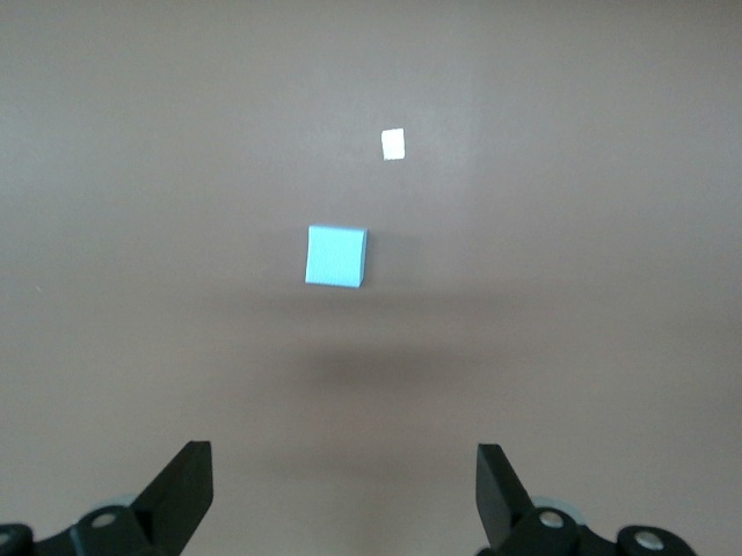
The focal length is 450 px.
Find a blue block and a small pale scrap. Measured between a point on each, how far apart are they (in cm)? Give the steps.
Blue block: pixel (336, 257), depth ≈ 48.6 cm
Small pale scrap: pixel (392, 138), depth ≈ 51.8 cm
Difference in the image plane ≈ 15.3 cm
Depth difference = 51.8 − 48.6 = 3.2 cm
Total distance = √(difference in the image plane² + depth difference²) = √(15.3² + 3.2²) = 15.6 cm
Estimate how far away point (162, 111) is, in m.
0.52
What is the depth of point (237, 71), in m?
0.51
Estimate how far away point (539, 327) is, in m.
0.55
